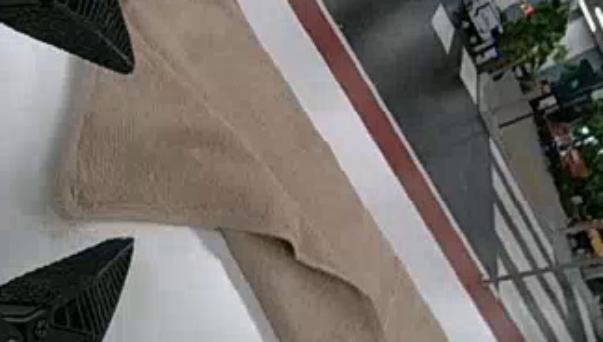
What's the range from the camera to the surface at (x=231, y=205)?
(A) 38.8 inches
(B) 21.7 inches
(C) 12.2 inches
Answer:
(C) 12.2 inches
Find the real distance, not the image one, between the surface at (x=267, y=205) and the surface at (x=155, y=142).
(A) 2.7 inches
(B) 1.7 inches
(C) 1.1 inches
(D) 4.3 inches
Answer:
(D) 4.3 inches
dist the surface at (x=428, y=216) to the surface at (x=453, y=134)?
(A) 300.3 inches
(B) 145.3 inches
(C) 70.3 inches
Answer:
(C) 70.3 inches
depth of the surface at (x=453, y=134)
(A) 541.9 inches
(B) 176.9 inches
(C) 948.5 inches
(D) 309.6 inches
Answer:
(B) 176.9 inches
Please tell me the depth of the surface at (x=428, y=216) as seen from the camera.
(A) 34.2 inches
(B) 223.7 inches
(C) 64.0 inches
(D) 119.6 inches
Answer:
(D) 119.6 inches
